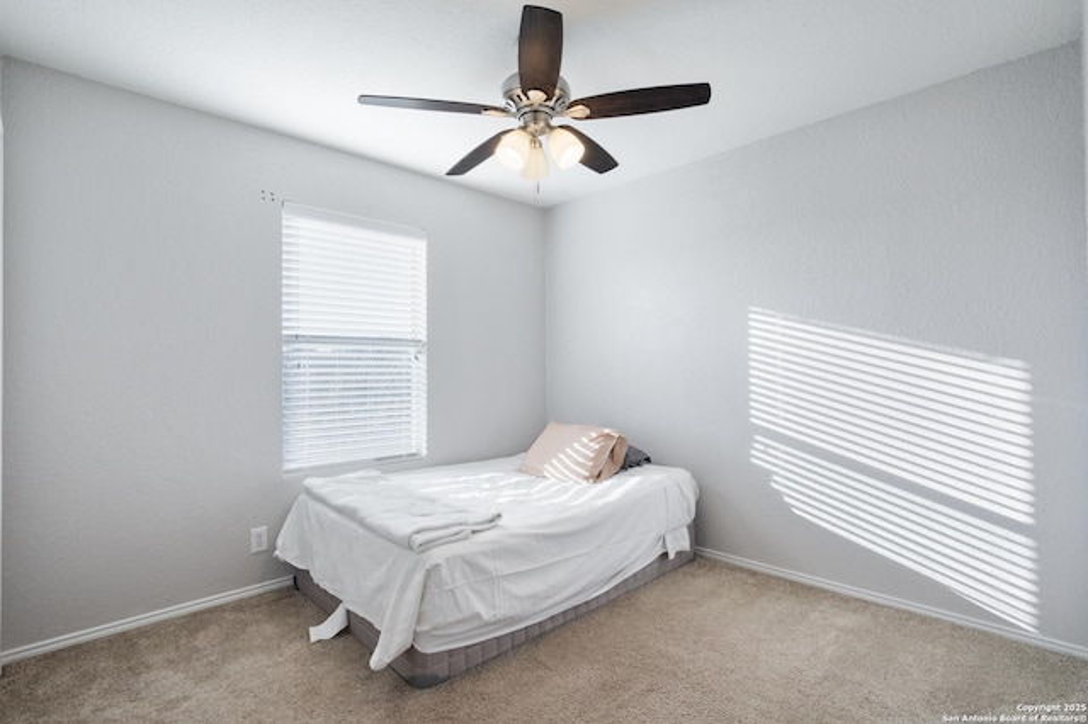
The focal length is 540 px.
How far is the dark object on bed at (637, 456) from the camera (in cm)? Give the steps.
Opposite edges: (623, 462), (651, 462)
Real size ≈ 18.1 cm
Apparent size = 651 − 623 = 28 px
Distance = focal length × real size / apparent size = 540 × 18.1 / 28 = 349.1 cm
